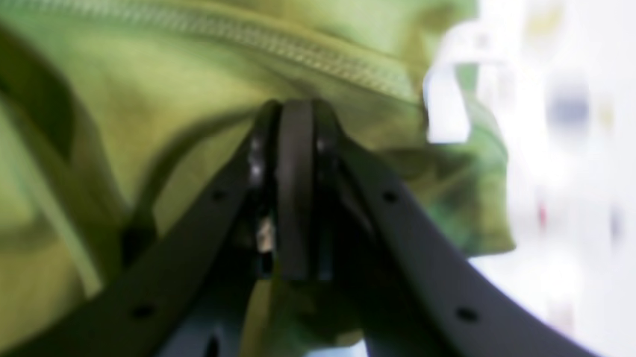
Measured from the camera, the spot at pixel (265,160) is 9.4 cm away.
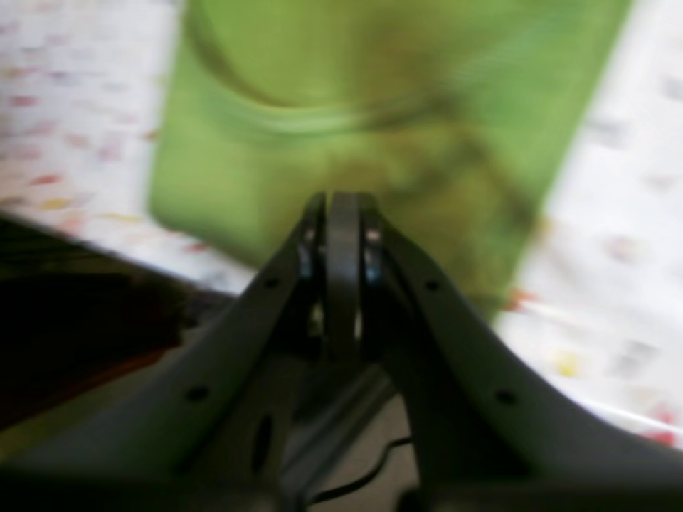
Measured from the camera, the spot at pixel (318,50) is 17.7 cm away.
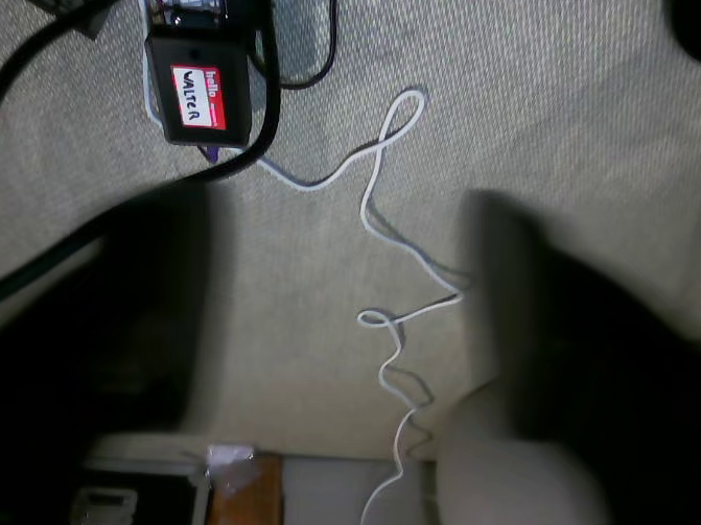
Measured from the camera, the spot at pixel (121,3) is 44.8 cm away.
